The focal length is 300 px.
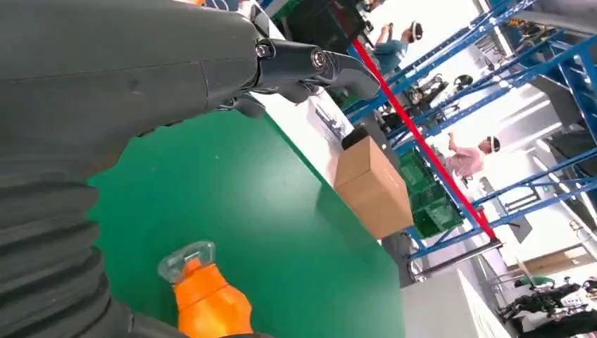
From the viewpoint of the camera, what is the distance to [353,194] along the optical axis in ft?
2.561

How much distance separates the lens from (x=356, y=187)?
0.772 meters

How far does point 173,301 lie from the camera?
32.7 cm

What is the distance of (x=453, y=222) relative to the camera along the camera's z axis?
2.586m

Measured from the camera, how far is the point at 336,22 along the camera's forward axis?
69.72 inches

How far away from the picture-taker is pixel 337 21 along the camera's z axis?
177.1cm
